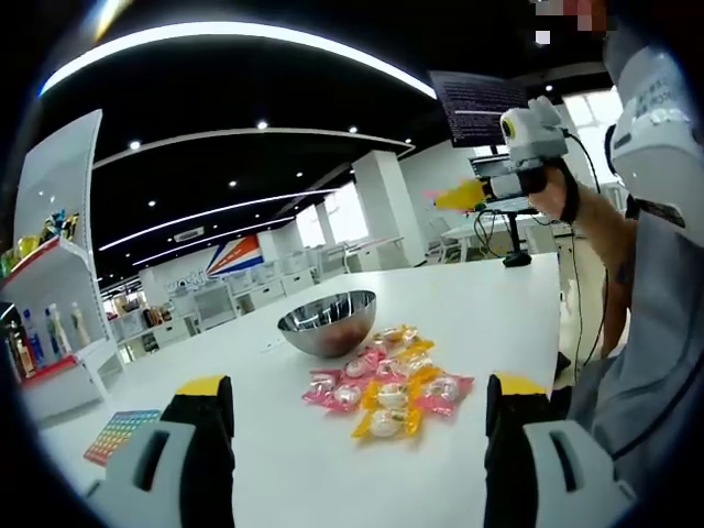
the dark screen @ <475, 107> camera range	0.70 m.
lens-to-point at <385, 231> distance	4.59 m.
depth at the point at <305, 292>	1.23 m.
